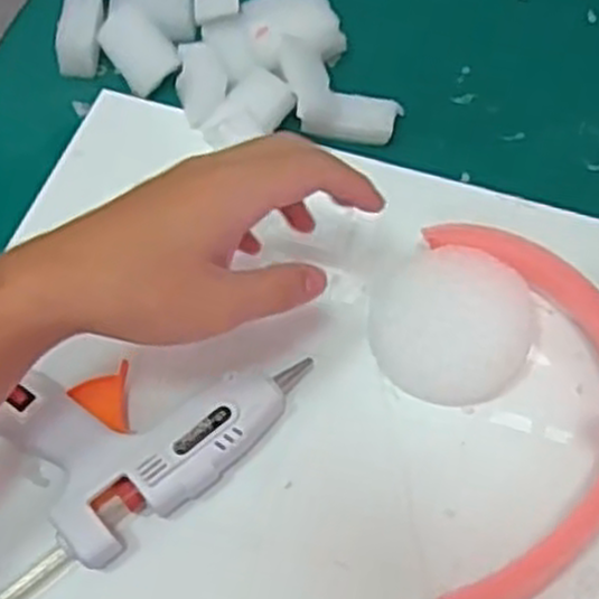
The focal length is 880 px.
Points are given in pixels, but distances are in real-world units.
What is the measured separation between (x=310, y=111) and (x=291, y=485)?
0.221 metres

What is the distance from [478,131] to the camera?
0.532 meters

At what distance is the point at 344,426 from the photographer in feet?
1.393

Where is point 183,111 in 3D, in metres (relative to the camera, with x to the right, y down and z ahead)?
(-0.069, -0.110, 0.535)

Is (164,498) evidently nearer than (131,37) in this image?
Yes

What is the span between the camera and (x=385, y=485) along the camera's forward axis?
407 millimetres

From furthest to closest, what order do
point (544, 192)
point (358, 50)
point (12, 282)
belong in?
point (358, 50) > point (544, 192) > point (12, 282)

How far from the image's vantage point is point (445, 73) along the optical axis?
0.558 metres

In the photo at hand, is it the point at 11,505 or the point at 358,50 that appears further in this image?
the point at 358,50

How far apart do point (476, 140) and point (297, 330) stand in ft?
0.556

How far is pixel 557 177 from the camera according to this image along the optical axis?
1.691 feet

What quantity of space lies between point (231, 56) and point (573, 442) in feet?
0.965

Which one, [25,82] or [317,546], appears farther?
[25,82]

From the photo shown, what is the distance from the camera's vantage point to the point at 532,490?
406mm

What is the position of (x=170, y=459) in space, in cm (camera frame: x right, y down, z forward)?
(-5.8, 7.3, 39.6)

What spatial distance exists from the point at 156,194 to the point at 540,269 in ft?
0.634

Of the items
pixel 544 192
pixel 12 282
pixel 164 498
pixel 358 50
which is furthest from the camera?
pixel 358 50

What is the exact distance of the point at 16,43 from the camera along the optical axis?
0.574 m

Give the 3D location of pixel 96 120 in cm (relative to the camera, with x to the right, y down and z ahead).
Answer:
(-12.0, -10.5, 53.5)

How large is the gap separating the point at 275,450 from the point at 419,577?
3.56 inches

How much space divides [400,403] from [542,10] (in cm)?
29.8

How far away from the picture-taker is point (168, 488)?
1.292ft

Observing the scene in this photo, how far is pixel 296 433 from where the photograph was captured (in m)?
0.425
